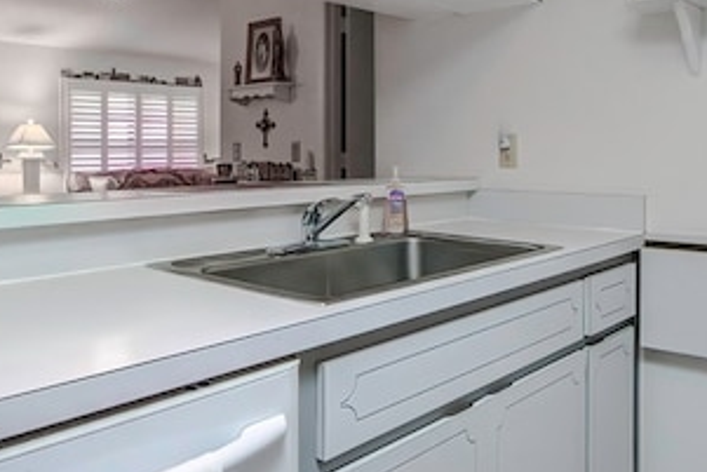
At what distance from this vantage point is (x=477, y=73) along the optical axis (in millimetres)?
2338

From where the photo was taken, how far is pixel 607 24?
78.0 inches

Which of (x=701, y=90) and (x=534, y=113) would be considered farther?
(x=534, y=113)

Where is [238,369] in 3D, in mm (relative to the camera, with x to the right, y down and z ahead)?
(-156, 181, 1001)

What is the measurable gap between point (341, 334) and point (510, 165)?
1.37 m

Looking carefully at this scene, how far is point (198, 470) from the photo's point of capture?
2.94 ft

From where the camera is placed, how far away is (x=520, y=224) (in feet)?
7.26

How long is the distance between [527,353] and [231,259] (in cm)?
71

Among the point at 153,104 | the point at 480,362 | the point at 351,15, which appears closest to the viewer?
the point at 480,362

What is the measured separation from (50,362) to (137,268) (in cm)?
64

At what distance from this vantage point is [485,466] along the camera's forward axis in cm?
143

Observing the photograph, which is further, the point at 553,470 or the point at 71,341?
the point at 553,470

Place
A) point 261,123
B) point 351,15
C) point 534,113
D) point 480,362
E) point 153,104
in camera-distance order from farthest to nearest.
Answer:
1. point 153,104
2. point 261,123
3. point 351,15
4. point 534,113
5. point 480,362

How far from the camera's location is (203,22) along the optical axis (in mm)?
6568

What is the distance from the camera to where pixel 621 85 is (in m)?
1.98

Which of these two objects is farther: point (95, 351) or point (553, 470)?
point (553, 470)

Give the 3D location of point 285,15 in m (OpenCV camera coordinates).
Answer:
(-0.33, -1.12, 3.28)

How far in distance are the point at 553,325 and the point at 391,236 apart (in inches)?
22.2

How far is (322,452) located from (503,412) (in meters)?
0.50

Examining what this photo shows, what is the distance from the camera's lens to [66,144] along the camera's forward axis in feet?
22.6

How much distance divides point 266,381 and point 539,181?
1.46 metres

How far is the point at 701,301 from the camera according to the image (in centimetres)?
184

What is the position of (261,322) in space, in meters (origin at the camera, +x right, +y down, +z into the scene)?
(-0.13, 0.12, 1.05)
